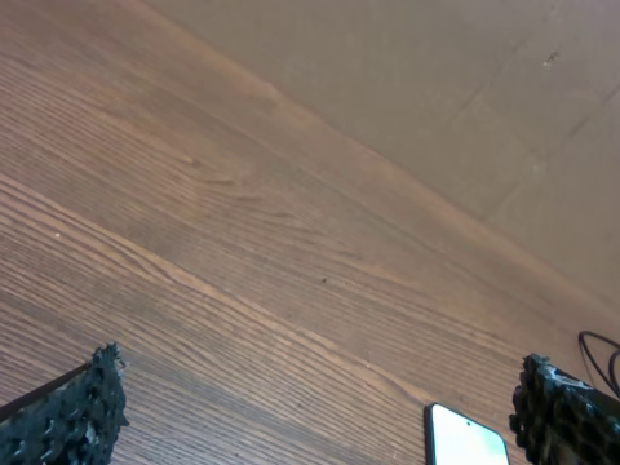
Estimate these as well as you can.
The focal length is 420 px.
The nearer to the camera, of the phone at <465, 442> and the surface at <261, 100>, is the phone at <465, 442>.
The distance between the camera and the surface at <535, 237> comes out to 66.7 centimetres.
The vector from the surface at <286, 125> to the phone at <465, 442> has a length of 39.3 centimetres.
